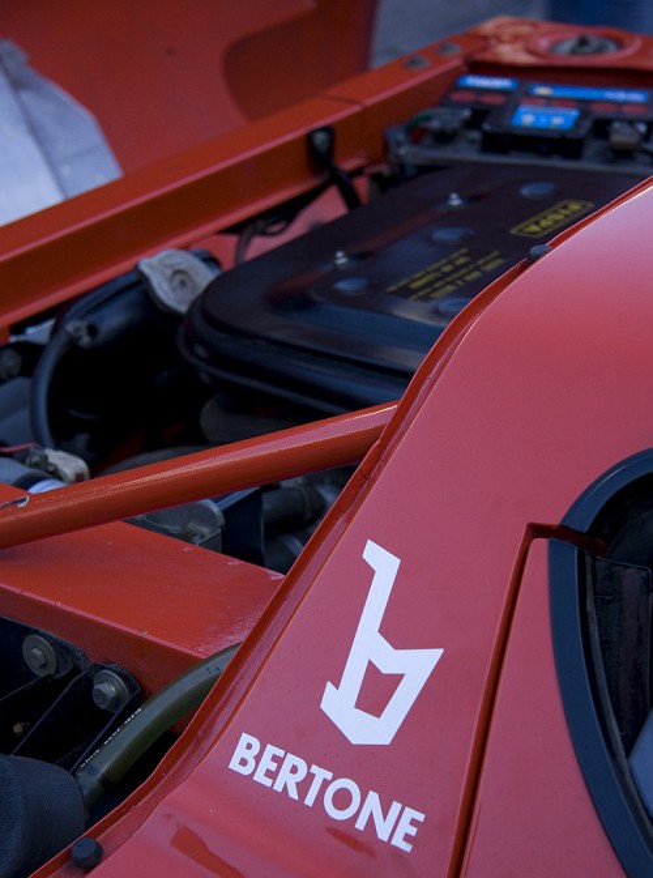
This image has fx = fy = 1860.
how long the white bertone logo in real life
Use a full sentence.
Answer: At full length, the white bertone logo measures close to 0.11 meters.
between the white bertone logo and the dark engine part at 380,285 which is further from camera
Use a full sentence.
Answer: Between the white bertone logo and the dark engine part at 380,285, the object deeper in the scene is the dark engine part.
